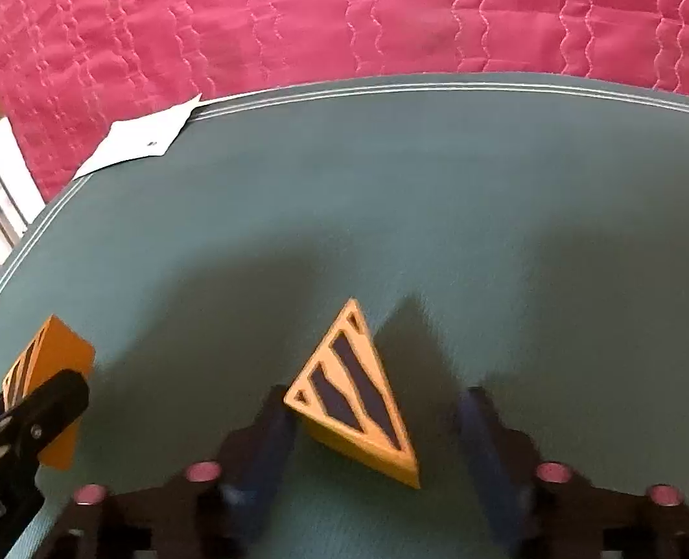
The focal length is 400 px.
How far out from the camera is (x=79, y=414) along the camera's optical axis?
0.408 ft

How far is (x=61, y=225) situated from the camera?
29.6cm

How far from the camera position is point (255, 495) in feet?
0.261

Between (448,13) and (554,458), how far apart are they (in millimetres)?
353

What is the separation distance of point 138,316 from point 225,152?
158 millimetres

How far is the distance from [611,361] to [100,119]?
63.0 centimetres

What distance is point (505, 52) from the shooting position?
0.992 ft

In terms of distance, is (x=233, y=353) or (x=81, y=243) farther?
(x=81, y=243)

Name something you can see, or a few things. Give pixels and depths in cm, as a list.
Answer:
- mat (570, 241): 16.1 cm

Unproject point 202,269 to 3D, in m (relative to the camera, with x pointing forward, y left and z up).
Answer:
(0.201, 0.075, 0.005)

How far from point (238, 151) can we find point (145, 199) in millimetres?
80

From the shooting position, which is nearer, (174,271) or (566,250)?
(566,250)

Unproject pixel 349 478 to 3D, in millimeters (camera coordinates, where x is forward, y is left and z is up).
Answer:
(116, -1, -63)

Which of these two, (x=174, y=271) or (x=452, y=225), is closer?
(x=452, y=225)

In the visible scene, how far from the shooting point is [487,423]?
0.302 feet

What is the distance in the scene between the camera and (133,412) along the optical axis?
14.9 centimetres

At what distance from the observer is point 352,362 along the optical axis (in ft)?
0.363

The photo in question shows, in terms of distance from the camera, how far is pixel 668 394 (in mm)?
104
